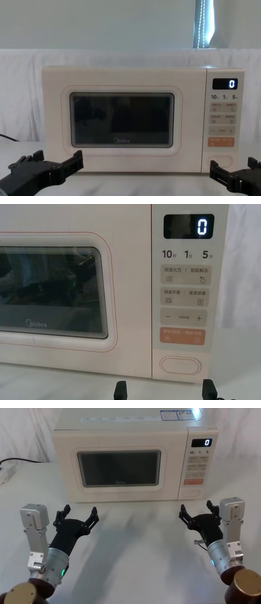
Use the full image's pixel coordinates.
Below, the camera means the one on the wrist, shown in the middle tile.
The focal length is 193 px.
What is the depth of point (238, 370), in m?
0.330
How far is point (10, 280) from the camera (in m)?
0.264
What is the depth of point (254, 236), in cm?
47.0
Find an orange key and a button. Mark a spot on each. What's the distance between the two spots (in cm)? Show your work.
Orange key: pixel (182, 336), depth ≈ 25.2 cm
Button: pixel (180, 365), depth ≈ 27.0 cm
Gap in the image plane ≈ 4.3 cm
Depth gap = 27.0 − 25.2 = 1.8 cm
Straight-line distance = √(gap in the image plane² + depth gap²) = √(4.3² + 1.8²) = 4.7 cm
